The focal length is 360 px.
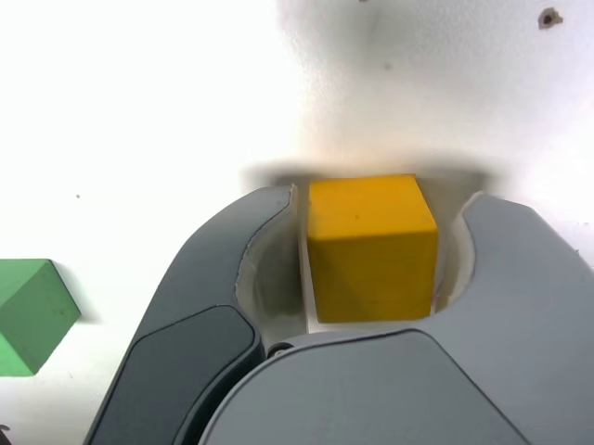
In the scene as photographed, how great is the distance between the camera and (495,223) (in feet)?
0.282

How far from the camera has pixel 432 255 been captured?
110 millimetres

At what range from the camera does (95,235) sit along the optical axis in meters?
0.170

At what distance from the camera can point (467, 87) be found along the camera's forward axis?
12.2 centimetres

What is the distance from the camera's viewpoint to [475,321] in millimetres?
62

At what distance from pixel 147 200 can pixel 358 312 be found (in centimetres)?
10.1

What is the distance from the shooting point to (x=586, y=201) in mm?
142

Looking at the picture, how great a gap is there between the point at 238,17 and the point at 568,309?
0.384 ft

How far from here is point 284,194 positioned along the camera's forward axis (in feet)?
0.372

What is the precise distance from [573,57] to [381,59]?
60 mm

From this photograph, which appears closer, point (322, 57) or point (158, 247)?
point (322, 57)

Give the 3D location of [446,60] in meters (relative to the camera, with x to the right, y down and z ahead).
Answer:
(0.050, -0.053, 0.118)

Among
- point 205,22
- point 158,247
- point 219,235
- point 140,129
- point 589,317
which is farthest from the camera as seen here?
point 158,247

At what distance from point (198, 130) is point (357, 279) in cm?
8.1

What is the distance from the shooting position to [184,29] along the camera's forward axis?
11.8 centimetres

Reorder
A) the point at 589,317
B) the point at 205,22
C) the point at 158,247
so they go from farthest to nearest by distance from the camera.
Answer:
the point at 158,247 > the point at 205,22 > the point at 589,317

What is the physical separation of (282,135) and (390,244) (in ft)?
0.191

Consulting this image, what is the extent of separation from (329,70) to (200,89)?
0.046 meters

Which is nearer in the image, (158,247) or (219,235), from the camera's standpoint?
(219,235)

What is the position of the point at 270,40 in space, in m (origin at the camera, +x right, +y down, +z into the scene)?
(-0.008, -0.060, 0.118)

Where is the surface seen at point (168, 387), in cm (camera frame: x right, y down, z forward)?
(-2.1, 2.8, 6.1)

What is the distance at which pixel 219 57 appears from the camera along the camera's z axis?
0.122 m

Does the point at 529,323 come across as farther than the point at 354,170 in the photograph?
No
